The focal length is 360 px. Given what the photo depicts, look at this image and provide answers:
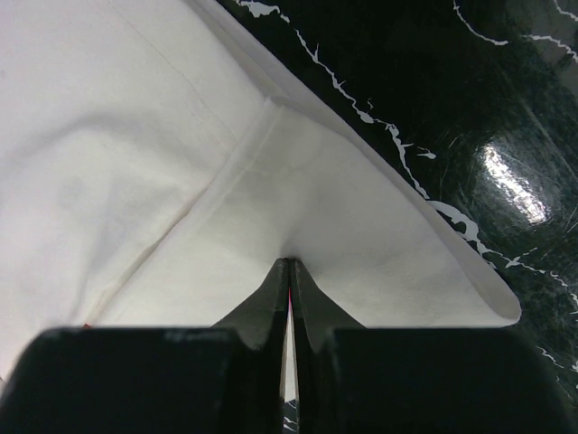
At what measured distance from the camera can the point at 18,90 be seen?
0.435ft

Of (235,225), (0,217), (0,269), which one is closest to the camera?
(235,225)

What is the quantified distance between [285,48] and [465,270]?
0.319 feet

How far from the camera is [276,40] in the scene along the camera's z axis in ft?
0.348

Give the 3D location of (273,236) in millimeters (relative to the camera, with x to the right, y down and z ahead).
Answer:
(-8, 6, 139)

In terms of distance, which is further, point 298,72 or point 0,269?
point 0,269

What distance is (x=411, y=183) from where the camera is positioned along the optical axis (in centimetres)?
11.7

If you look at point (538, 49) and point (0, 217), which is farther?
point (0, 217)

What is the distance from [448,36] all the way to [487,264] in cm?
7.6

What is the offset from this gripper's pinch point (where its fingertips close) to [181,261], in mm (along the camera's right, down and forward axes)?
(-48, -1, 9)

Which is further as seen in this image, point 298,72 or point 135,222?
point 135,222

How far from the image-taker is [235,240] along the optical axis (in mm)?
145

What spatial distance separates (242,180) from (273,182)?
0.038 ft

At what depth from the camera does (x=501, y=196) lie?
110 millimetres

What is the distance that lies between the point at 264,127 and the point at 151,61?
4.3 centimetres

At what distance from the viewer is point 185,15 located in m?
0.106

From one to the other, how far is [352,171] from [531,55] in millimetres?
56

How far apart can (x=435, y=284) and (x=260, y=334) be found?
0.273 feet

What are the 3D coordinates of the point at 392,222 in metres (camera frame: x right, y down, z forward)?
(0.035, 0.001, 0.124)

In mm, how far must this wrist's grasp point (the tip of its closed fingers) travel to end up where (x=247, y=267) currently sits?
17

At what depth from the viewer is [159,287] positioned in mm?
172

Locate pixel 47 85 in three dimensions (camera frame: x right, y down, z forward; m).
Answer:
(-0.090, -0.050, 0.129)

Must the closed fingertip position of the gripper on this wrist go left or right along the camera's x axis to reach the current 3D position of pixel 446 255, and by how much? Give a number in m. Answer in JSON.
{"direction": "right", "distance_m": 0.056}

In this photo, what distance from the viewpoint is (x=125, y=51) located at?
0.116 m

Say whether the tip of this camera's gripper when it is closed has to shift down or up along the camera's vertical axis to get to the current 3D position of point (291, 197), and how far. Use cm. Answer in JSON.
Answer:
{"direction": "up", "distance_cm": 2.8}

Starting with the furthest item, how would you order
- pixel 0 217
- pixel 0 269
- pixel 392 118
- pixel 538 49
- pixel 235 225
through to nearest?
pixel 0 269
pixel 0 217
pixel 235 225
pixel 392 118
pixel 538 49

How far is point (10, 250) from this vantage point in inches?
7.35
